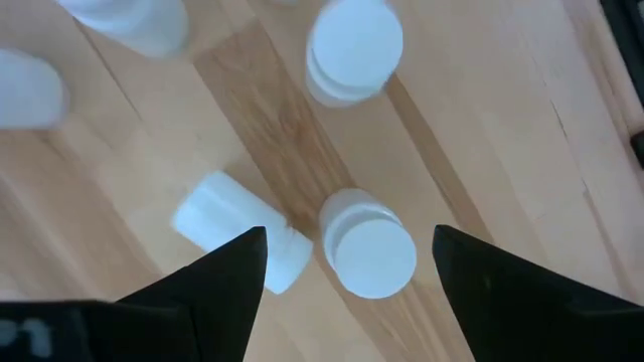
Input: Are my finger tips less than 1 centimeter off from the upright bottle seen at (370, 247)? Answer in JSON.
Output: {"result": false}
